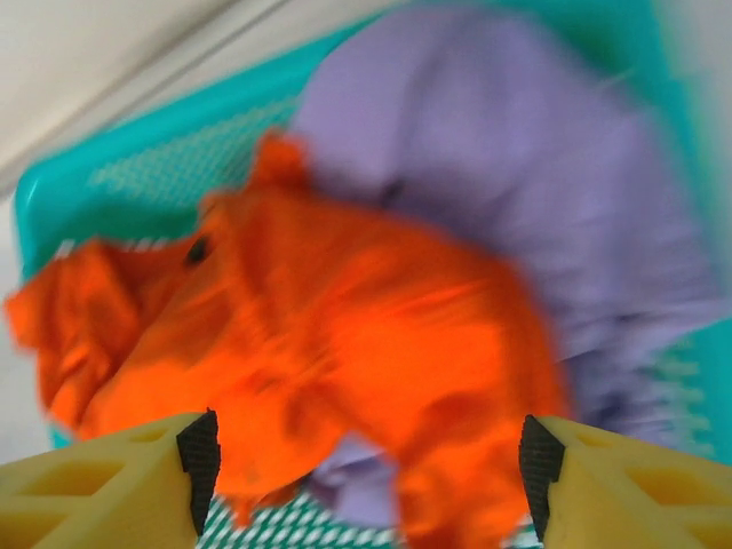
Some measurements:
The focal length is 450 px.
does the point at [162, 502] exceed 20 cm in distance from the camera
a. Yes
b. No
b
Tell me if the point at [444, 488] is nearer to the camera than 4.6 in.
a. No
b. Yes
a
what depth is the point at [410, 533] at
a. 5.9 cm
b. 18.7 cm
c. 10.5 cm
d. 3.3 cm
b
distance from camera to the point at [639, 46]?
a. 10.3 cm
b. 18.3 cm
b
